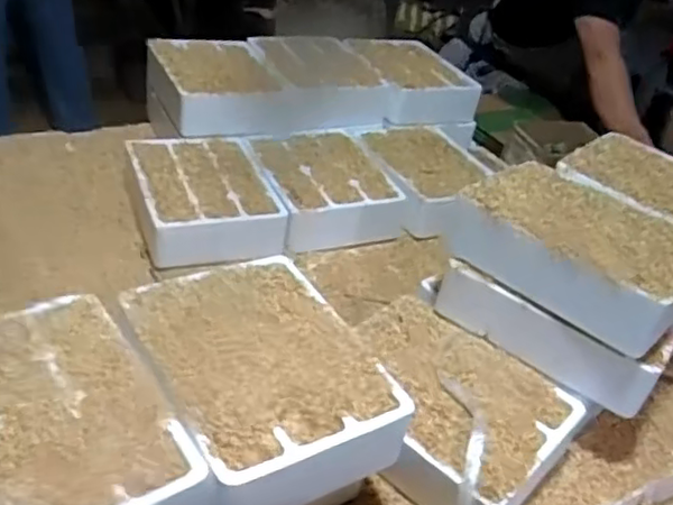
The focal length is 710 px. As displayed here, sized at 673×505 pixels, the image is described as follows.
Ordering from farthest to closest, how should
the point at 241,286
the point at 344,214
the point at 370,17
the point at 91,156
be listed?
1. the point at 370,17
2. the point at 91,156
3. the point at 344,214
4. the point at 241,286

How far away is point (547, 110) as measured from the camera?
161.6cm

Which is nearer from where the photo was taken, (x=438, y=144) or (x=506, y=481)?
(x=506, y=481)

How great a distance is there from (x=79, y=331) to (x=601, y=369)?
500 millimetres

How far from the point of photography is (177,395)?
574mm

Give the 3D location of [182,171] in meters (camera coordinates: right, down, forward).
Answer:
(-0.221, -0.117, 1.017)

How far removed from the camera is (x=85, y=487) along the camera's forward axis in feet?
1.643

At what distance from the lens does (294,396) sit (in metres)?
0.593

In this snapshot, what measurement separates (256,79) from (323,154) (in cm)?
17.5

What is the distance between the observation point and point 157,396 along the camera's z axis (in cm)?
57.3

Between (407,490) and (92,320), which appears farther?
(407,490)

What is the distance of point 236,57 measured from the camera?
1.197m

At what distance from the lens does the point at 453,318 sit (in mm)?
805

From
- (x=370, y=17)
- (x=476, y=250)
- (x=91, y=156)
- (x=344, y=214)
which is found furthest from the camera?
(x=370, y=17)

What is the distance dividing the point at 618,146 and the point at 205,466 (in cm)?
66.4

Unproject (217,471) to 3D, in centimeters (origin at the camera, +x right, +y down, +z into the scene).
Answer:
(-8.9, 16.4, 53.0)

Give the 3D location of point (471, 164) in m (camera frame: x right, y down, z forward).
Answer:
(0.227, -0.148, 1.191)

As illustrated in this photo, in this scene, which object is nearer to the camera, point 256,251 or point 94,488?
point 94,488

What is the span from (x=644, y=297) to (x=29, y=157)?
906mm

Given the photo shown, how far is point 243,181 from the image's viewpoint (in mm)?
1018

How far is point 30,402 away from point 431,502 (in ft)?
1.248

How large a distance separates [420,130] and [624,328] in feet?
2.099

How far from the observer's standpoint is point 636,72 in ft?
8.743
